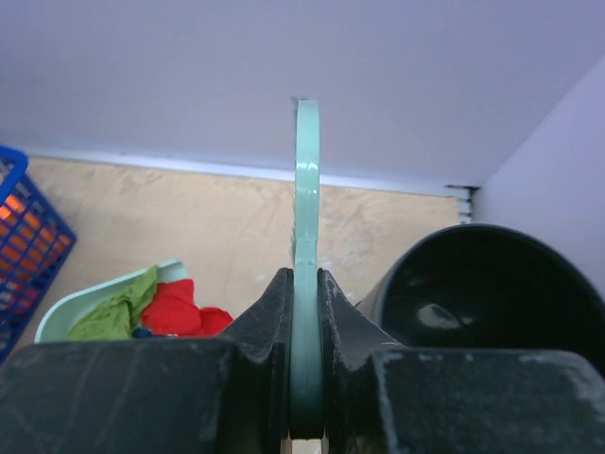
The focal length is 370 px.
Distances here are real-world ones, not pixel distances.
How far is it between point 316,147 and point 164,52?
438 mm

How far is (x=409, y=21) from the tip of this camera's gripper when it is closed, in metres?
0.398

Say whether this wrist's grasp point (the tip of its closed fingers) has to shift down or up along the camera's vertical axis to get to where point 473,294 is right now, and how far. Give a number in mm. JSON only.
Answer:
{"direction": "down", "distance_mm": 61}

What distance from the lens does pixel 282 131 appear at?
606mm

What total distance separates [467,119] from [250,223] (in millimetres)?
377

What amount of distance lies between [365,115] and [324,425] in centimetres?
52.4

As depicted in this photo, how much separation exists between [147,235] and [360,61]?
1.384ft

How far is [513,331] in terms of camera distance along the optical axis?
0.444 meters

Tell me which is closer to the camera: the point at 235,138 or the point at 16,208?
the point at 16,208

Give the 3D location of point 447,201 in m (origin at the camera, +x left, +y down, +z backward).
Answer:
(-0.252, -0.056, -0.680)

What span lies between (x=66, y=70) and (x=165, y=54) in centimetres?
16.0

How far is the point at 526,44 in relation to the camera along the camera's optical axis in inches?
17.29

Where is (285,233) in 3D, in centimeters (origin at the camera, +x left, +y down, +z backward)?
(4.1, 0.1, -62.9)

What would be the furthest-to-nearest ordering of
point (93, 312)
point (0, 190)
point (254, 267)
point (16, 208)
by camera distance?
point (254, 267), point (16, 208), point (0, 190), point (93, 312)

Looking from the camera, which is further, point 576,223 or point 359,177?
point 359,177

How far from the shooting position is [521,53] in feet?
1.476

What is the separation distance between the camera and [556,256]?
35.5cm

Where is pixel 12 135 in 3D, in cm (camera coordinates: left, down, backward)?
(53.4, -17.4, -66.0)

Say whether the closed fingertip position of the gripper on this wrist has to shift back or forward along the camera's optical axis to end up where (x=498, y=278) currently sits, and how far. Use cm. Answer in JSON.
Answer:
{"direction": "forward", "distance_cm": 28.2}

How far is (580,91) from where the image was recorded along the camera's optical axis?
1.555ft

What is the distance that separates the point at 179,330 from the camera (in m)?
0.287

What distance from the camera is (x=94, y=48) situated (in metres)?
0.487

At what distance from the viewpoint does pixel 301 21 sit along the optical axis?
43.4cm

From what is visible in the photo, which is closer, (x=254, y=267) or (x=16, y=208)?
(x=16, y=208)

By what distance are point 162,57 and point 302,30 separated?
0.638 feet

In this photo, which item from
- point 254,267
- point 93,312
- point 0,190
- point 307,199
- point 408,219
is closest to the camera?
point 307,199

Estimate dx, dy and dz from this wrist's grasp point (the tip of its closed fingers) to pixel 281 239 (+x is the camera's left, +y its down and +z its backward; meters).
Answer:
(0.047, -0.006, -0.474)
